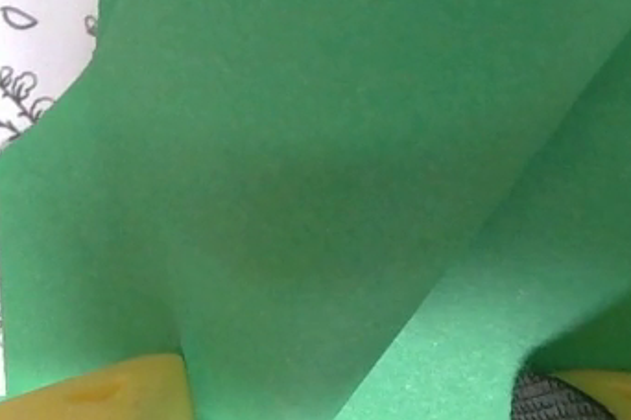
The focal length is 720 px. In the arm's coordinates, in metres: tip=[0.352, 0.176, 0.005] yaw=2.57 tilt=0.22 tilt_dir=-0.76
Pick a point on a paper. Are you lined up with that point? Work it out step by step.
Paper: pixel (476, 35)
Where the gripper would land: (378, 384)
Offset right in the picture ≈ 0.011 m
Offset up in the picture ≈ 0.048 m
Picture right, in the arm's axes = (cos(yaw), sin(yaw)) = (cos(2.57), sin(2.57)) = (-0.841, 0.541)
Picture up, in the arm's axes = (-sin(yaw), cos(yaw)) = (-0.541, -0.841)
Move = offset right * picture right + offset up * picture up = 0.011 * (-0.841, 0.541) + 0.048 * (-0.541, -0.841) = (-0.035, -0.034) m
Target = tip + move = (0.352, 0.176) + (-0.035, -0.034) = (0.317, 0.142) m
Length of the move = sqrt((-0.035)^2 + (-0.034)^2) = 0.049 m
Lined up (within 0.02 m)? 0.049 >= 0.02, so no
